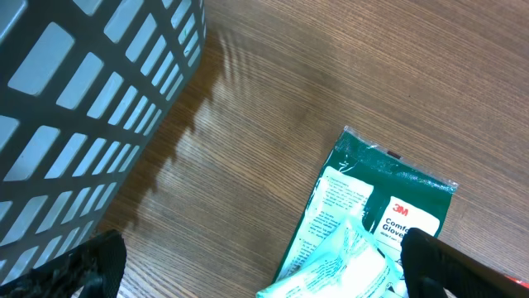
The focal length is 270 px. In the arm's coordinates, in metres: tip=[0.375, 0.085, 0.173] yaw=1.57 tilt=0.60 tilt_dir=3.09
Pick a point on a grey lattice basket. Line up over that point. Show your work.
Grey lattice basket: pixel (100, 56)
Going straight down, the gripper lands at: (257, 207)
Error right in the image ≈ -0.074 m
Error up in the image ≈ 0.077 m
Image right, in the arm's axes = (cos(yaw), sin(yaw)) = (cos(1.57), sin(1.57)) = (0.001, 1.000)
Image up, in the arm's axes = (-sin(yaw), cos(yaw)) = (-1.000, 0.001)
Move = error right × image right + error up × image up = -0.074 × (0.001, 1.000) + 0.077 × (-1.000, 0.001) = (-0.077, -0.074) m
Goal = tip + move = (0.375, 0.085) + (-0.077, -0.074) = (0.298, 0.011) m
Length of the move = √((-0.077)² + (-0.074)²) = 0.107 m
Lined up before moving (within 0.02 m)? 0.107 ≥ 0.02, so no
